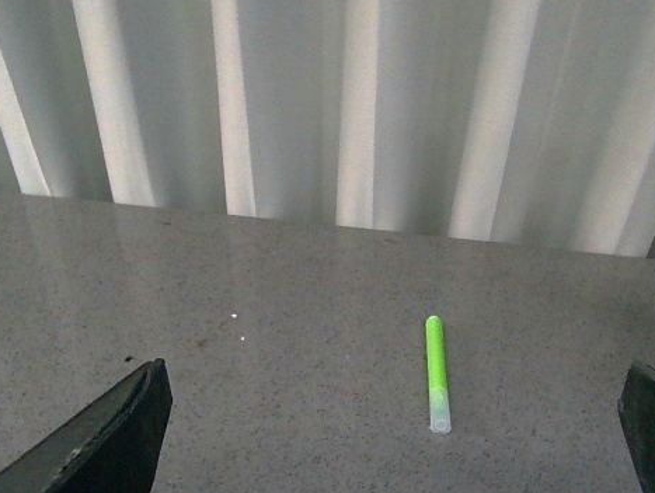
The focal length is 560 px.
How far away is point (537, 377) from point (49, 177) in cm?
65.1

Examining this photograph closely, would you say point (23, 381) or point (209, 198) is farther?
point (209, 198)

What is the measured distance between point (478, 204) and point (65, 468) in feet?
2.094

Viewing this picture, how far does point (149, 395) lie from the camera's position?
9.0 centimetres

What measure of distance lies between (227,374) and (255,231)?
0.853ft

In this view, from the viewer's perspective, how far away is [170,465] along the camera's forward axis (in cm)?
39.1

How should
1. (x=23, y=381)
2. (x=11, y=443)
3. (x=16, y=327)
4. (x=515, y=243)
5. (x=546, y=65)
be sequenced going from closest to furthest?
(x=11, y=443), (x=23, y=381), (x=16, y=327), (x=546, y=65), (x=515, y=243)

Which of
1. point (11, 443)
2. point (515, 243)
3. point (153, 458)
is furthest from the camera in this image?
point (515, 243)

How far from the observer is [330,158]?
2.323 ft

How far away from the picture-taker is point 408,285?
601 mm

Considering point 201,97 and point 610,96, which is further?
point 201,97

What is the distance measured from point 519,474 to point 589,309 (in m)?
0.248

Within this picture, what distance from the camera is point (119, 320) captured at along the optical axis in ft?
1.757

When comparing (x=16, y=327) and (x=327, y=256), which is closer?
(x=16, y=327)

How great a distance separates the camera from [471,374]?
18.93 inches

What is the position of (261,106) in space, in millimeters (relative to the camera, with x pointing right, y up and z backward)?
(-75, 159, -643)

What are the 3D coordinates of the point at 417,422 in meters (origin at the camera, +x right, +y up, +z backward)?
(0.070, -0.137, -0.431)

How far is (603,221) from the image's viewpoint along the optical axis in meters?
0.668

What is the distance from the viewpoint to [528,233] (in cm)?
71.6

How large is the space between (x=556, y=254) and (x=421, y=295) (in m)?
0.203

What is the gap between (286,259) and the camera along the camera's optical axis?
64.3 cm

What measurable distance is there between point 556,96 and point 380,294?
0.294 metres

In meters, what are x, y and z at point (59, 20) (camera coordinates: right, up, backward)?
(-0.317, 0.267, -0.674)
